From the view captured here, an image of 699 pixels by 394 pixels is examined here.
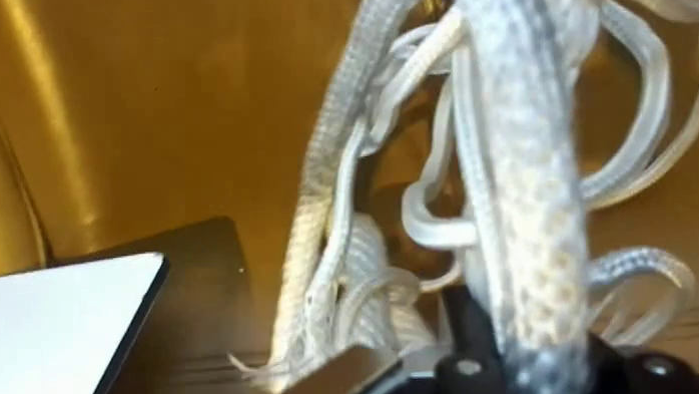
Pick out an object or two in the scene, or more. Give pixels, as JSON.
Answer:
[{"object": "tangled white braided rope", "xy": [528, 170]}]

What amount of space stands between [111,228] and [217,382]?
93 mm

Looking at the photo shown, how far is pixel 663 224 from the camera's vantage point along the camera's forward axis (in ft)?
1.072

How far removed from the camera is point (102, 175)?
0.362 m

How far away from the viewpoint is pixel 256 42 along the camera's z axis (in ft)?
1.096

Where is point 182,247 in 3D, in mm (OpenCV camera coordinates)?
(-82, 25, 365)

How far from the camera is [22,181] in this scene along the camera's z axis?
37.0 centimetres

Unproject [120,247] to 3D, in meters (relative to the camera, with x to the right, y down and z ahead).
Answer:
(-0.114, 0.025, 0.371)

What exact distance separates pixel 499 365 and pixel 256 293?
25.1 cm

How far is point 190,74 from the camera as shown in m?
0.342

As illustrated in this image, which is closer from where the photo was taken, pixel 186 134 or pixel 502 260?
pixel 502 260

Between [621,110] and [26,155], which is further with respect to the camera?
[26,155]

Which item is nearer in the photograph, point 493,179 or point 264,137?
point 493,179

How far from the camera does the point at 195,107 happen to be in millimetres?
346

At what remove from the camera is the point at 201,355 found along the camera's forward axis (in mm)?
374

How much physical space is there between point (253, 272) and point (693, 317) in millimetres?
209

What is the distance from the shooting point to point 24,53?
34.9cm

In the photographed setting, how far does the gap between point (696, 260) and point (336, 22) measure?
0.633ft
